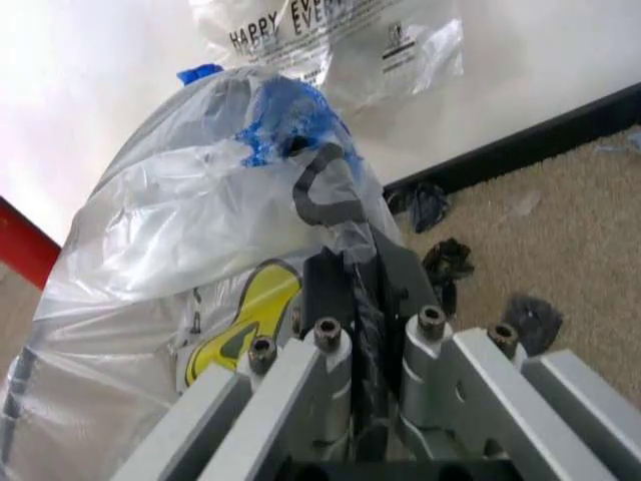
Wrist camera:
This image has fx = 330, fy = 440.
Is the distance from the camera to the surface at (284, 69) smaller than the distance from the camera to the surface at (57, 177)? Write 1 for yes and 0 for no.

1

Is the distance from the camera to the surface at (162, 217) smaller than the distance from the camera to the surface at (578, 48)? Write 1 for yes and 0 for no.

1

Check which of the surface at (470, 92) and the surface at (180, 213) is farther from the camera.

surface at (470, 92)

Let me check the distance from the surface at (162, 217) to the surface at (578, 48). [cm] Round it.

50

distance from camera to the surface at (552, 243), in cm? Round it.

43

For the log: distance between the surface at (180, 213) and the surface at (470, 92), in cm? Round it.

43

